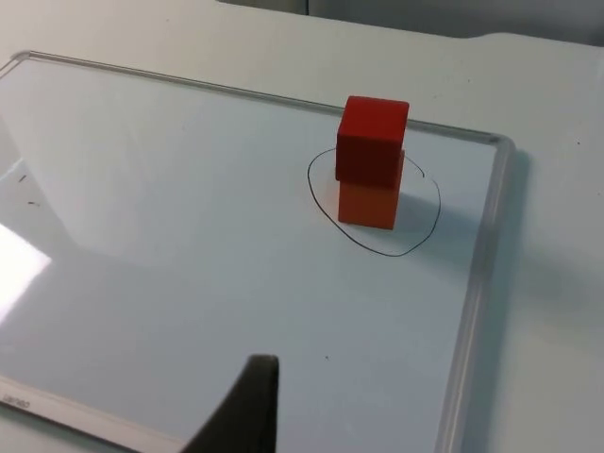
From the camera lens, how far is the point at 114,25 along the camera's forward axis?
29.93 inches

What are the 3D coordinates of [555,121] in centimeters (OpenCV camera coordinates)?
(26.2, -12.6, 59.9)

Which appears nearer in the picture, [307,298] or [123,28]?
[307,298]

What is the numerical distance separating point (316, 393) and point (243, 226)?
0.171 m

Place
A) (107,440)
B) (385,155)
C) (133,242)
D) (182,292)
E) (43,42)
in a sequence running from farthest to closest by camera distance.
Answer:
(43,42)
(133,242)
(182,292)
(385,155)
(107,440)

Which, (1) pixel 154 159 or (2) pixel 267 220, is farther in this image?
(1) pixel 154 159

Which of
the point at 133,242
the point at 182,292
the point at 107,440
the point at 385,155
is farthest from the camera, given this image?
the point at 133,242

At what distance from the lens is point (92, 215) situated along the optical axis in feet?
1.707

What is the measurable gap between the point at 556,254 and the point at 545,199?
6.5 cm

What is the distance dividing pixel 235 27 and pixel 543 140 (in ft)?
1.336

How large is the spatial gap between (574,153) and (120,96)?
47.9 cm

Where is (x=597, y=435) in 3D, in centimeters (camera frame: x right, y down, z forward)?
(19.4, 12.6, 38.0)

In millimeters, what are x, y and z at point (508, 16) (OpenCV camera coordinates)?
(262, -287, 735)

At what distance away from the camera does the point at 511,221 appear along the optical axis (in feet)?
1.667

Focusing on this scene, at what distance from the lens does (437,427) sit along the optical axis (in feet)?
1.259

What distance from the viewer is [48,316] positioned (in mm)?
451

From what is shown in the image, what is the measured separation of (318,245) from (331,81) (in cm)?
25.4

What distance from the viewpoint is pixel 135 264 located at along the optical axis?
48.1 centimetres

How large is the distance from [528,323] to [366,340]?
0.124 metres

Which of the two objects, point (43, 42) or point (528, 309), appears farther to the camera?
point (43, 42)

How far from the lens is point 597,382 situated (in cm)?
40.5

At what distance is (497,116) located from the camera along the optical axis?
0.607 m

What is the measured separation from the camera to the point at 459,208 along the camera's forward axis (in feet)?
1.688
